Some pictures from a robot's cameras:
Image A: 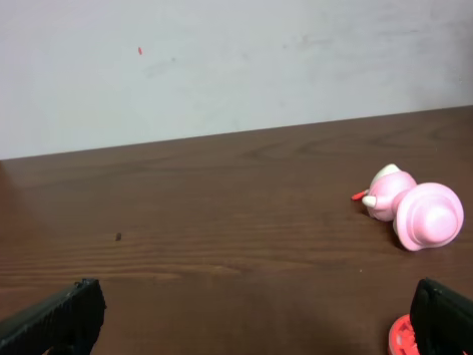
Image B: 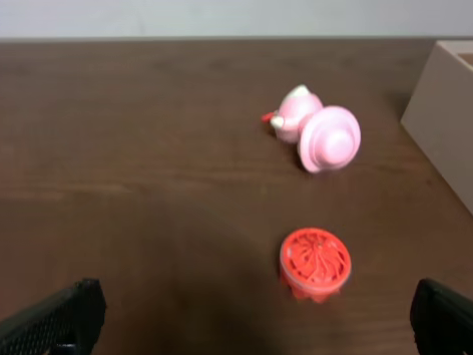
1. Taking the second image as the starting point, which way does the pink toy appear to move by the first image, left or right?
right
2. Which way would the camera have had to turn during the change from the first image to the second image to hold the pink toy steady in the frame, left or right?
left
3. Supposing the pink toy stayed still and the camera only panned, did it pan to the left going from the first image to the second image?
no
